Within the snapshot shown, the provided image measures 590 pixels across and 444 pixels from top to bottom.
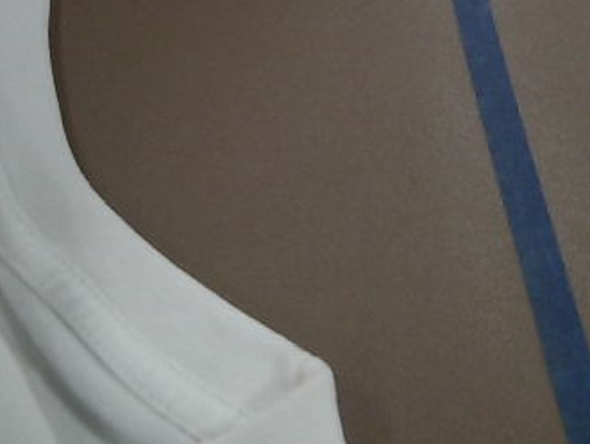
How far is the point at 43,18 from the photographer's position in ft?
0.73

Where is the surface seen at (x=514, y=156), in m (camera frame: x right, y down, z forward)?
(0.054, -0.016, 0.207)

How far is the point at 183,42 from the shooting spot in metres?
0.22

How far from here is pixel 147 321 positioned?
183mm

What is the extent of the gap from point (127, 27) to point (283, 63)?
0.04m

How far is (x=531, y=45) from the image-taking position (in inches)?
8.79

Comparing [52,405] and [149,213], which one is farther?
[149,213]

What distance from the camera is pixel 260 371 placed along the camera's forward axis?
0.18 m

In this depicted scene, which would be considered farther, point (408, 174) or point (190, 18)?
point (190, 18)

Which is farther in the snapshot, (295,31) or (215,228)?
(295,31)

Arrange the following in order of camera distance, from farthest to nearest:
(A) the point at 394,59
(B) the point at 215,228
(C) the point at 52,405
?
(A) the point at 394,59 → (B) the point at 215,228 → (C) the point at 52,405

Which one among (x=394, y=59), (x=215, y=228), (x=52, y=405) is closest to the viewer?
(x=52, y=405)

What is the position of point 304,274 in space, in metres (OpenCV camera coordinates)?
(0.002, 0.012, 0.193)

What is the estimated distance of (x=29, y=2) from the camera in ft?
0.74

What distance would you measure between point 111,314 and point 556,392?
9.7cm

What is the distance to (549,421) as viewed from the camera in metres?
0.18

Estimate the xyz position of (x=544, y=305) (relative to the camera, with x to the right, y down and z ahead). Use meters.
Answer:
(0.055, 0.018, 0.190)

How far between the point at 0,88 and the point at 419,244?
0.12 meters

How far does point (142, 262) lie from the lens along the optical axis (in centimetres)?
18.9

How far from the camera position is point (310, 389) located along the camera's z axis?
0.17 m

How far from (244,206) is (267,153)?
0.053 feet

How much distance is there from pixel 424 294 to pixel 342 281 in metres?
0.02

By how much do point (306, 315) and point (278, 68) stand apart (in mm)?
69
